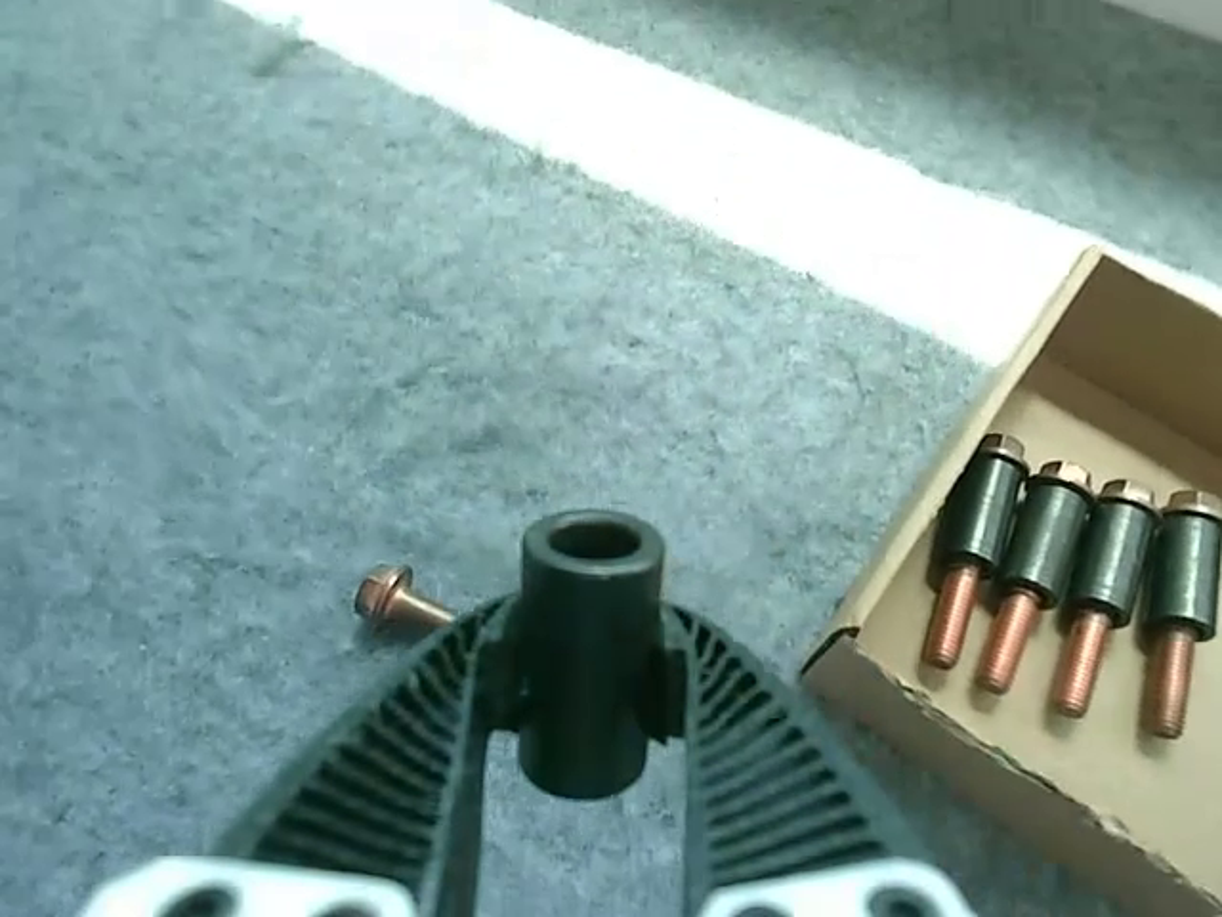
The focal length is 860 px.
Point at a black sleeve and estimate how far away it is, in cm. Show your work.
Pixel: (592, 640)
Edge pixels: (579, 799), (592, 511)
Span in pixels = √((592 − 579)² + (799 − 511)²) = 288 px
Actual span ≈ 3.7 cm
Depth = focal length × actual span ÷ span in pixels = 860 × 3.7 ÷ 288 = 11.0 cm
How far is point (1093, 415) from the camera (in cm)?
29.5
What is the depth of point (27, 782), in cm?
22.4
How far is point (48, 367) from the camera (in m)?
0.279
